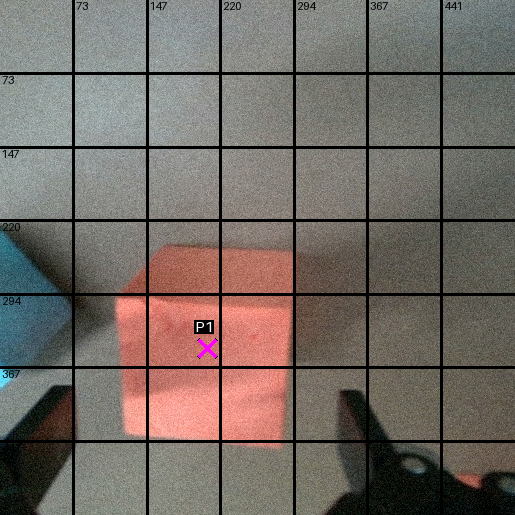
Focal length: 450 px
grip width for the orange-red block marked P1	6.0 centimeters
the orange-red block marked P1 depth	15.8 centimeters
